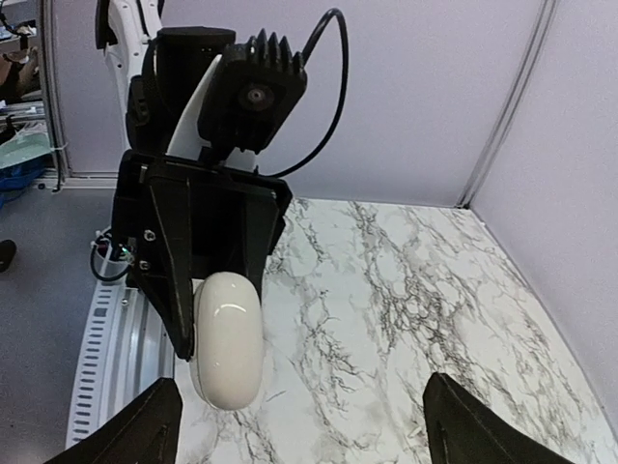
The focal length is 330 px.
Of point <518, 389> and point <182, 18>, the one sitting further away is point <182, 18>.
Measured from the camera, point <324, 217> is 25.9 in away.
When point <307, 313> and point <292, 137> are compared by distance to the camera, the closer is point <307, 313>.
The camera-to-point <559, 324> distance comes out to 21.5 in.
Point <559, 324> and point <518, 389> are 10.0 in apart.
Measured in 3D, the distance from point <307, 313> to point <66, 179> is 22.7 in.
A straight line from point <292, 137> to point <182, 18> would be 12.8 in long.
